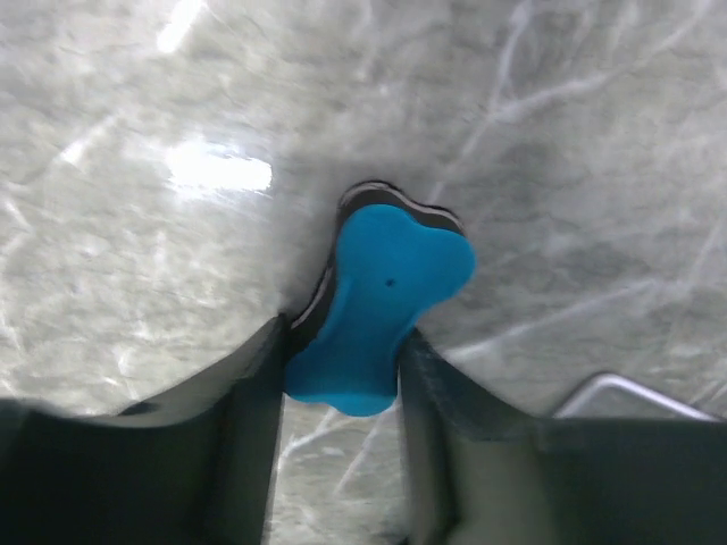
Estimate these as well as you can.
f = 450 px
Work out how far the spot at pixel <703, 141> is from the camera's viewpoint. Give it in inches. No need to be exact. The depth is 5 inches.
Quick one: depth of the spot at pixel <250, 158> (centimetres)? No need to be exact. 12 centimetres.
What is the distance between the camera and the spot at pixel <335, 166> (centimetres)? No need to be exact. 12 centimetres from the camera.
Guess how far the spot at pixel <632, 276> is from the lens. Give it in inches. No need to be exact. I'd say 5 inches.
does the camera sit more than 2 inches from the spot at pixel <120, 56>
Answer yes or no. yes
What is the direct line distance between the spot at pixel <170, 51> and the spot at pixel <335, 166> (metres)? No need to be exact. It comes to 0.05 metres.
